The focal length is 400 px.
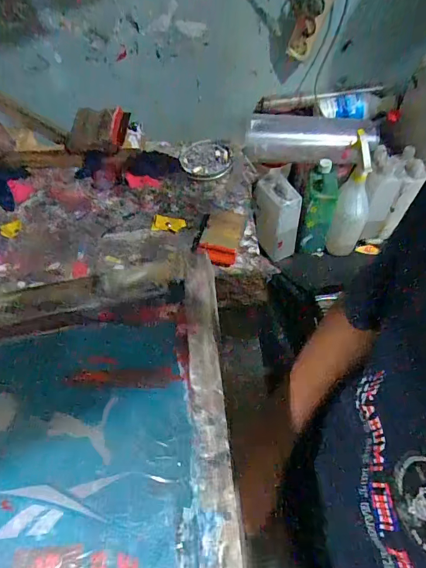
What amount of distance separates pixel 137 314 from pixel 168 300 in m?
0.039

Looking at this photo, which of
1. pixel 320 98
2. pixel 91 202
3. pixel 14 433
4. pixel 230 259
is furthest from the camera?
pixel 320 98

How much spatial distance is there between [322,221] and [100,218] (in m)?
0.484

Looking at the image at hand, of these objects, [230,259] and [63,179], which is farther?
[63,179]

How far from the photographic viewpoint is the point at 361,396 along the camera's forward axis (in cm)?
34.8

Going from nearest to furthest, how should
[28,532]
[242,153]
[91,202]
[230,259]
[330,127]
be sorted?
[28,532]
[230,259]
[91,202]
[242,153]
[330,127]

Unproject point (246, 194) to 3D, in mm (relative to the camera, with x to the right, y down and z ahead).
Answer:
(60, -162, 723)

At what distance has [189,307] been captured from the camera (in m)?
0.429

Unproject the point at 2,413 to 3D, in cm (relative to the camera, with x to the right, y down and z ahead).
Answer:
(-22.8, 14.0, 43.1)

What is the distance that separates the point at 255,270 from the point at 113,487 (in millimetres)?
359

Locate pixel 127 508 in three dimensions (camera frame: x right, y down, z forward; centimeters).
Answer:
(-7.7, 20.2, 35.9)

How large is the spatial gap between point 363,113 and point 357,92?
0.074 meters

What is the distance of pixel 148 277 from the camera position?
452 millimetres

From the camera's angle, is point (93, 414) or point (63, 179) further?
point (63, 179)

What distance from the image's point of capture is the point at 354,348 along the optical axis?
0.433m

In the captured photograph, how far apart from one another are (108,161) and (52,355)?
1.278ft

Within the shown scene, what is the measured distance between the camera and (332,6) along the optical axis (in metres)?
0.880

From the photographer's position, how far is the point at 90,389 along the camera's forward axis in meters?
0.426

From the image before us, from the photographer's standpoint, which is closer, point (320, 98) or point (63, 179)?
point (63, 179)

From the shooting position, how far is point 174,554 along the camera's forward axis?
1.093 feet

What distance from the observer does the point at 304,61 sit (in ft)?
3.145

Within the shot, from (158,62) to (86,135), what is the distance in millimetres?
382

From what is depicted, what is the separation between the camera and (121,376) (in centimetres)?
42.8
